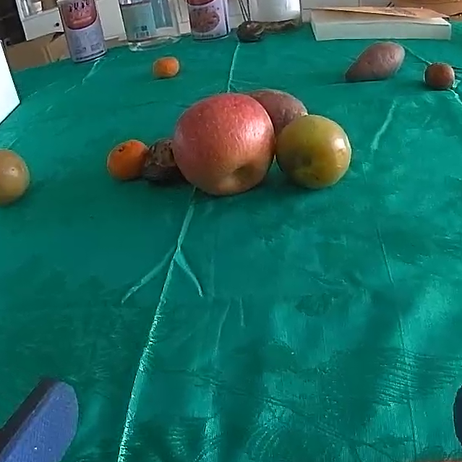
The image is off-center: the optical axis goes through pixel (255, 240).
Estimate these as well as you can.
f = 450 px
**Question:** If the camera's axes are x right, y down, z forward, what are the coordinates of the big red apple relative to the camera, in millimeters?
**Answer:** (-24, -66, 266)

